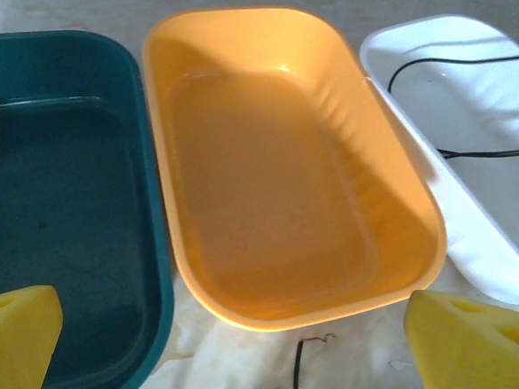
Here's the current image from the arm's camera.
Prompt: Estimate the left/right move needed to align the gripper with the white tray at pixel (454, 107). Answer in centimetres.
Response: right: 22.5 cm

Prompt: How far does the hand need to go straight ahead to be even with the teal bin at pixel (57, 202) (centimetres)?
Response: 15.0 cm

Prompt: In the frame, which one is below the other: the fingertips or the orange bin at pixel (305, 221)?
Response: the fingertips

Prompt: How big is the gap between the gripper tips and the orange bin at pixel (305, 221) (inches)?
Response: 7.2 in

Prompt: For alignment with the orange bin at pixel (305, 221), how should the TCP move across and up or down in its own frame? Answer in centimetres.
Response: right: 5.6 cm / down: 7.5 cm

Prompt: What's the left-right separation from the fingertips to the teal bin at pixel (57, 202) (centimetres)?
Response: left: 12.8 cm

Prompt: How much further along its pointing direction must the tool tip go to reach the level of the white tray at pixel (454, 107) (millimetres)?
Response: 278 mm

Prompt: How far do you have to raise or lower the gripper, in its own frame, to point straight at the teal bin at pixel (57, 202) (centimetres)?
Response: down: 5.4 cm

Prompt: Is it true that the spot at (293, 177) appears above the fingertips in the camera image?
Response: yes

